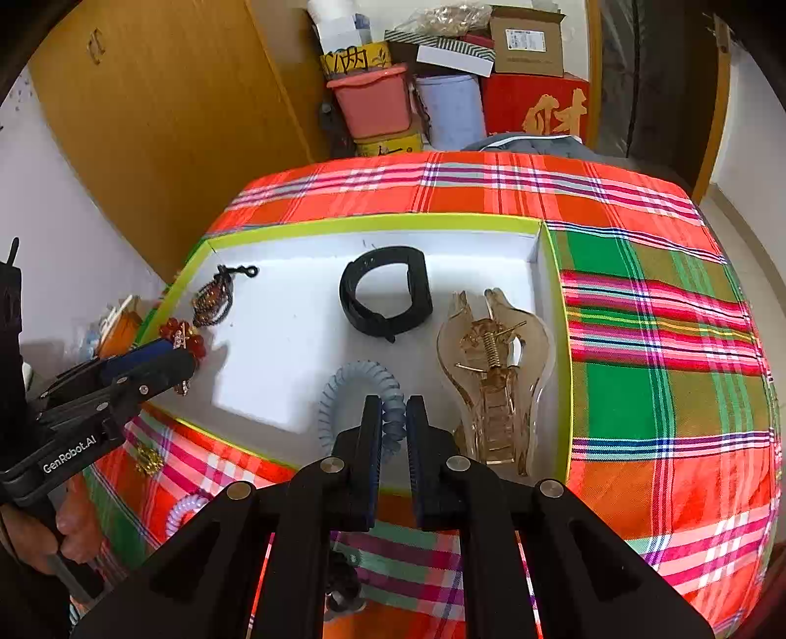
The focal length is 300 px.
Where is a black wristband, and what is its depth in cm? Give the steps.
Pixel: (367, 320)
Endpoints: (341, 303), (429, 288)
Span in pixels = √((429 - 341)² + (303 - 288)²) = 89 px
Actual span ≈ 5.1 cm
Depth = focal length × actual span / span in pixels = 300 × 5.1 / 89 = 17.2 cm
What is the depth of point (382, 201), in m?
0.25
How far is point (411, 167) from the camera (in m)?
0.28
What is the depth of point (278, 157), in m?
0.59
